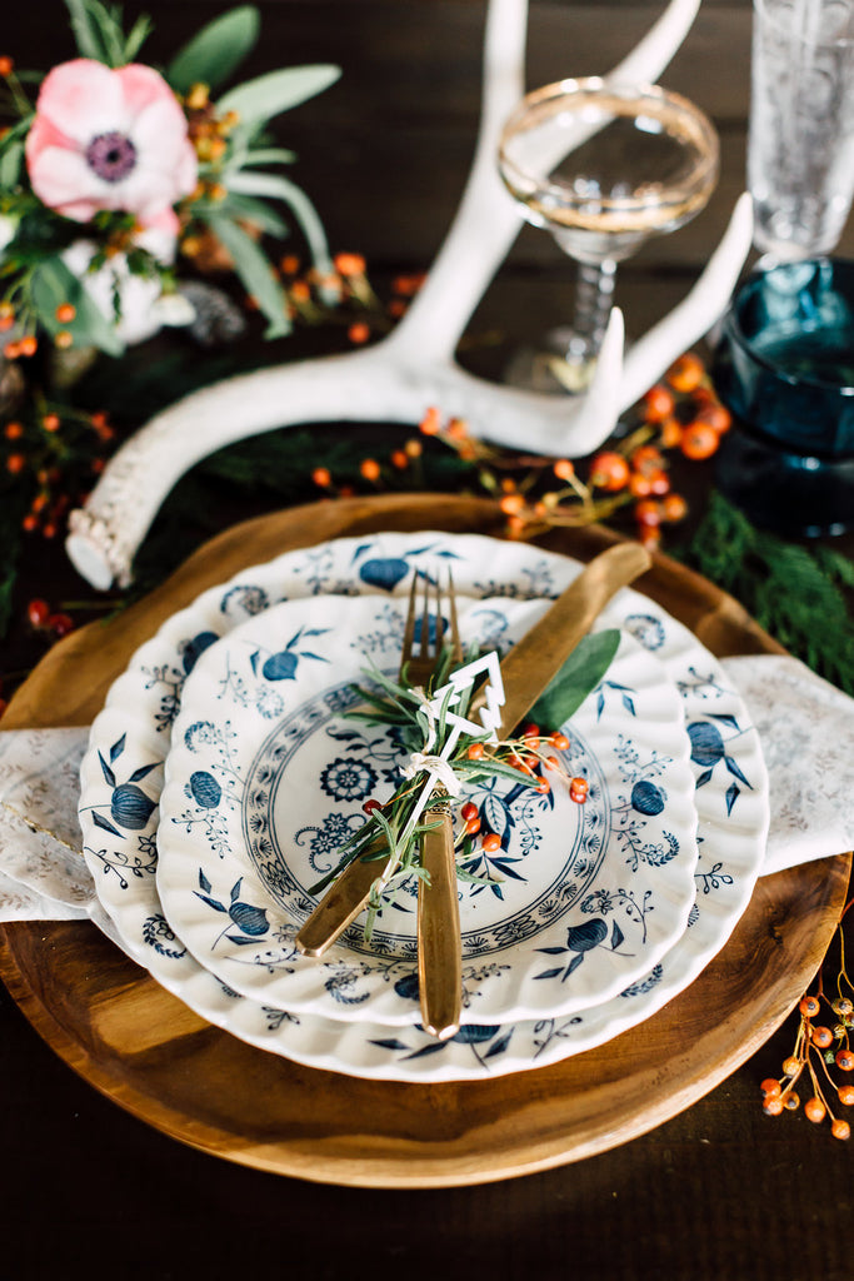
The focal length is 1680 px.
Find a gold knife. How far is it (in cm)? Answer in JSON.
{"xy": [519, 699], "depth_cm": 62.5}
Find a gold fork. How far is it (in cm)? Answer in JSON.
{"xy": [438, 847], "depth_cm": 58.5}
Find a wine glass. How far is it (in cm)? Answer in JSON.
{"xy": [603, 188], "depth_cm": 82.0}
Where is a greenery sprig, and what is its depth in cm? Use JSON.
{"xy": [464, 764], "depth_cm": 60.3}
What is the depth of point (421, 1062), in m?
0.534
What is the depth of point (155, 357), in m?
0.864
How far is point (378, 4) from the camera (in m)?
1.097
